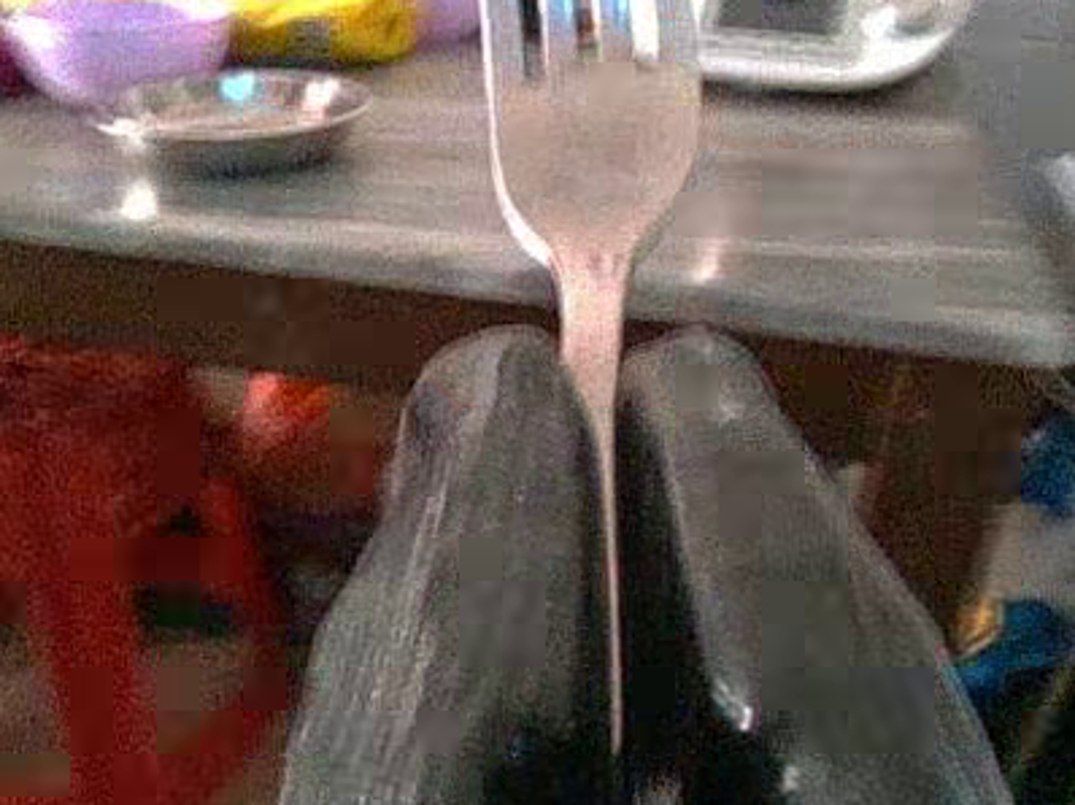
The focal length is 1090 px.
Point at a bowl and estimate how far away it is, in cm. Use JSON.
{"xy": [85, 47], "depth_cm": 68.1}
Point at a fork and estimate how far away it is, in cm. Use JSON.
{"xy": [595, 133], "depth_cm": 11.7}
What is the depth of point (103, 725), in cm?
90.7
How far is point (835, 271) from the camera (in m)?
0.503
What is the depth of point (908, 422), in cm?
48.1
